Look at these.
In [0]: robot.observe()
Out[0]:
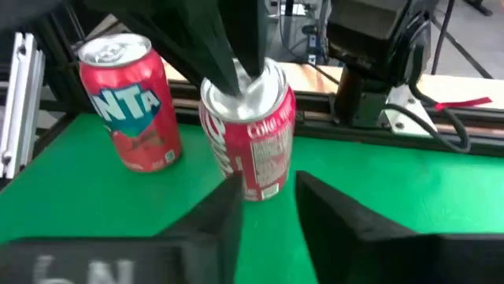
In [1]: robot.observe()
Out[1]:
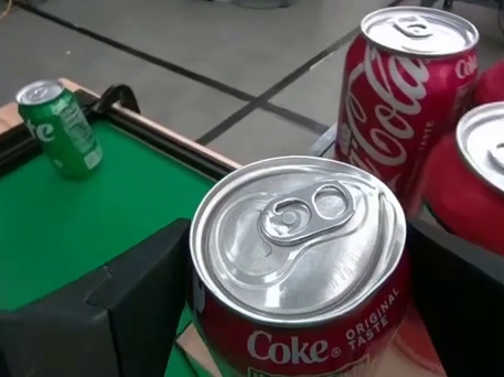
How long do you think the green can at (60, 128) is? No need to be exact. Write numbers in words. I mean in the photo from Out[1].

Thirteen centimetres

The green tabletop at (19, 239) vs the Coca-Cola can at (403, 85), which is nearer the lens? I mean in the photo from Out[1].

The Coca-Cola can

